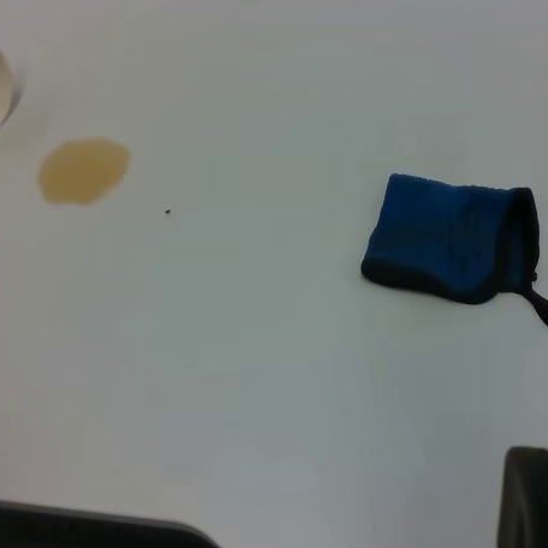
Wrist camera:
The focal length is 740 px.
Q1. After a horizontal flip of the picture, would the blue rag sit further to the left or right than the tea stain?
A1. left

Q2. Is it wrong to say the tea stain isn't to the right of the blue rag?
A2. no

